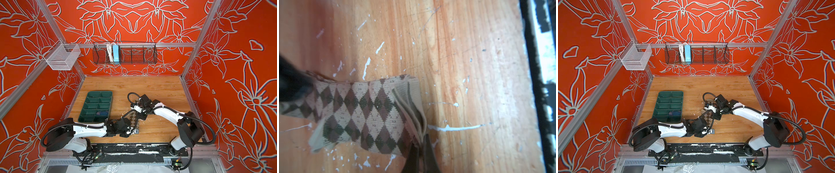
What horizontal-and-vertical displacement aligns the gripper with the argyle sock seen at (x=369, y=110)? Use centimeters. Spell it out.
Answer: Left seven centimetres, up zero centimetres.
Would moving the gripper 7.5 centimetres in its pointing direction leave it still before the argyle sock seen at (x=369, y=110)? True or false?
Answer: False.
